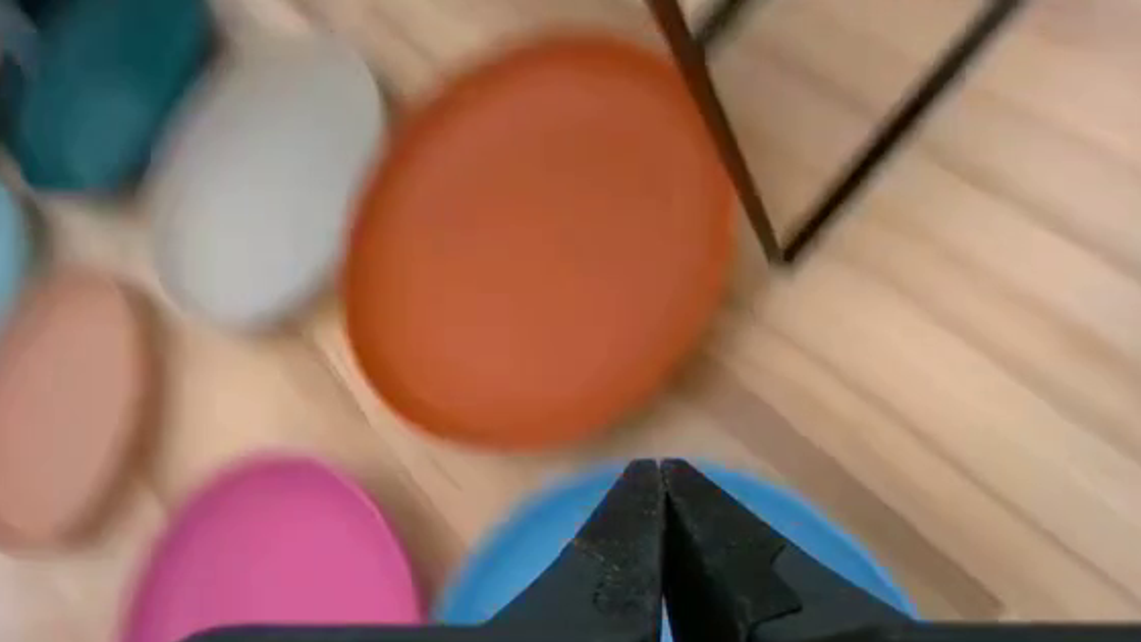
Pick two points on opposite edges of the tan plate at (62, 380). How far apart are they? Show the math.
Physical size ≈ 18.1 cm
Edge pixels: (24, 547), (89, 273)
Size in pixels = sqrt((89 - 24)^2 + (547 - 273)^2) = 282 px
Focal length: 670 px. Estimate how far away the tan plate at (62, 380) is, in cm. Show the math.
Distance from the camera = focal length * physical size / size in pixels = 670 * 18.1 / 282 = 43.0 cm
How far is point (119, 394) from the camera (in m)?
0.411
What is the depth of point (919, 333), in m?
0.244
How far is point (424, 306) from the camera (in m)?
0.321
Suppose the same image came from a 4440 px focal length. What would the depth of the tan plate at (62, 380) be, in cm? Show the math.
Distance from the camera = focal length * physical size / size in pixels = 4440 * 18.1 / 282 = 285.0 cm
